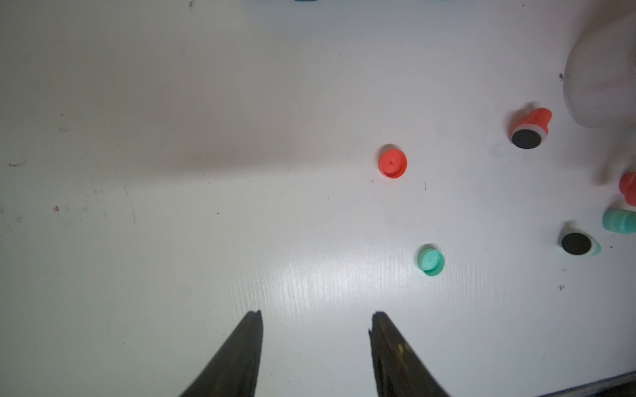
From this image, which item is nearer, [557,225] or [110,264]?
[110,264]

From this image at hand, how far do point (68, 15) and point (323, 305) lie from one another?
311 mm

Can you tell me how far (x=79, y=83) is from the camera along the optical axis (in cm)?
17.5

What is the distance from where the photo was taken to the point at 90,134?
0.592 ft

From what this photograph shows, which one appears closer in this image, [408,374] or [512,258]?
[408,374]

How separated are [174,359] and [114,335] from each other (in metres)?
0.056

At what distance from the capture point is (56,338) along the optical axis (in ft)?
0.639

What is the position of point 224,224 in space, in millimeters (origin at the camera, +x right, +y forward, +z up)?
(-85, 203, -23)

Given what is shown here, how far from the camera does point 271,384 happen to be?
0.749ft

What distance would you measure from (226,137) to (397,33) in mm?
179

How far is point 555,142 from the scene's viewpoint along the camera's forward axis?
24.1cm

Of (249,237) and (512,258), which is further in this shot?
(512,258)

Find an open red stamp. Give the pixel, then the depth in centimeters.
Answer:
(530, 129), 21.3 centimeters

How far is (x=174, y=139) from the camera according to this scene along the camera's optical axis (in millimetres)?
189

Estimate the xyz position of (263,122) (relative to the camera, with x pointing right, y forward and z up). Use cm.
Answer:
(-4.8, 19.7, 6.3)

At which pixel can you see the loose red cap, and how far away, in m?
(391, 162), 0.216 m

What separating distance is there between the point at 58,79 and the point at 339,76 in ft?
0.739

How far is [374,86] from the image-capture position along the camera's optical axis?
20.7 centimetres

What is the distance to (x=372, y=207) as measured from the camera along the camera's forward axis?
0.724 ft
